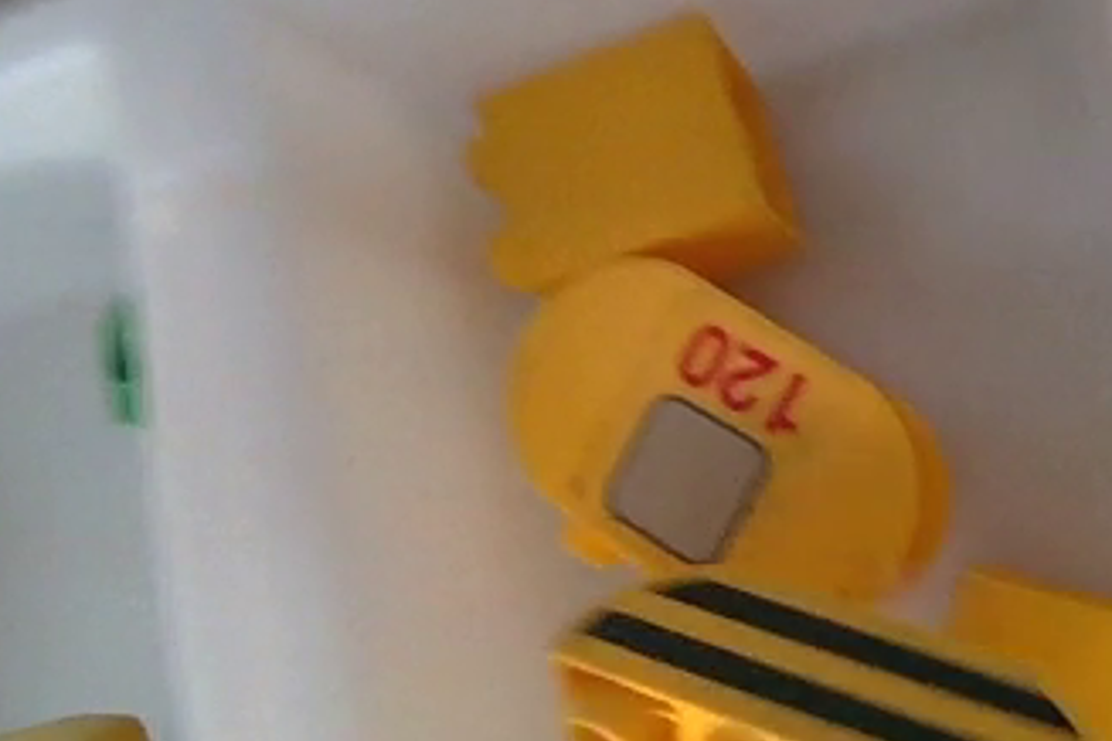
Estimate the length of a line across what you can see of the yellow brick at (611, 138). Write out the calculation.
Actual size: about 3.2 cm
Edges: (585, 53), (648, 254)
Size in the image = sqrt((648 - 585)^2 + (254 - 53)^2) = 211 px
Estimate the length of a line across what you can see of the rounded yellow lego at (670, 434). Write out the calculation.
Actual size: about 6.4 cm
Edges: (521, 347), (911, 576)
Size in the image = sqrt((911 - 521)^2 + (576 - 347)^2) = 452 px
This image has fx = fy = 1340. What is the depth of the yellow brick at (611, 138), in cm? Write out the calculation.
Distance = focal length * actual size / size in the image = 1340 * 3.2 / 211 = 20.3 cm
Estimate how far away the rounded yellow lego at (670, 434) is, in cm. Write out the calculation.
Distance = focal length * actual size / size in the image = 1340 * 6.4 / 452 = 19.0 cm
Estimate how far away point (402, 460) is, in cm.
17.0
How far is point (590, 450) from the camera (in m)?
0.189
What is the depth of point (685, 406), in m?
0.186
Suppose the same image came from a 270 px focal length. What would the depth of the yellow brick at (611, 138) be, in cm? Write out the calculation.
Distance = focal length * actual size / size in the image = 270 * 3.2 / 211 = 4.1 cm
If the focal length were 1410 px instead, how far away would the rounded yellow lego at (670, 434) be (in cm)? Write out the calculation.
Distance = focal length * actual size / size in the image = 1410 * 6.4 / 452 = 20.0 cm
